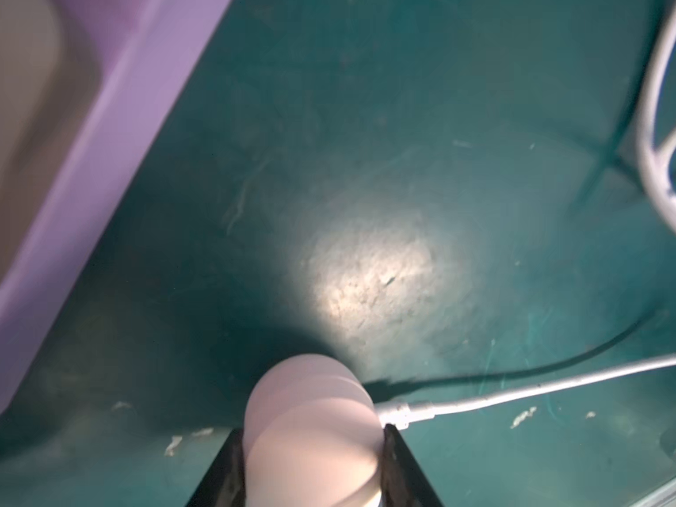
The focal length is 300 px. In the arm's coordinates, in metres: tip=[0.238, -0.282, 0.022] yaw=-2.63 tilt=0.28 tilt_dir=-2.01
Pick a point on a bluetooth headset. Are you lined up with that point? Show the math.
Bluetooth headset: pixel (308, 417)
Going straight down, the gripper lands at: (311, 433)
Gap right in the image ≈ -0.004 m
Gap up in the image ≈ 0.019 m
Image right, in the arm's axes = (cos(yaw), sin(yaw)) = (cos(-2.63), sin(-2.63)) = (-0.872, -0.490)
Image up, in the arm's axes = (-sin(yaw), cos(yaw)) = (0.490, -0.872)
Move = gap right × image right + gap up × image up = -0.004 × (-0.872, -0.490) + 0.019 × (0.490, -0.872) = (0.013, -0.015) m
Target = tip + move = (0.238, -0.282) + (0.013, -0.015) = (0.251, -0.297) m
Length of the move = √(0.013² + (-0.015)²) = 0.01985 m
Lined up (within 0.02 m)? 0.01985 < 0.02, so yes
